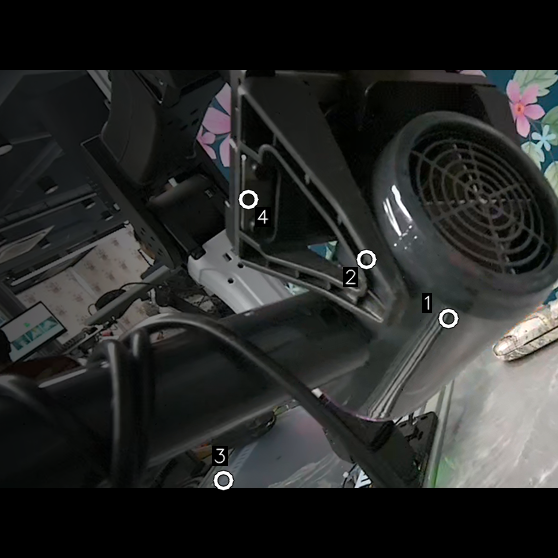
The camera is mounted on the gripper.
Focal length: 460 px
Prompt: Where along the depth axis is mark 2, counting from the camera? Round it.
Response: 14 cm.

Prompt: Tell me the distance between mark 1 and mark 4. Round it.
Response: 8 cm.

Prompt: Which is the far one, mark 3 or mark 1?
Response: Mark 3.

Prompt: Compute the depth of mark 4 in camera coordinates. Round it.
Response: 18 cm.

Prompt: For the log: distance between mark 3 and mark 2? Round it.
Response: 88 cm.

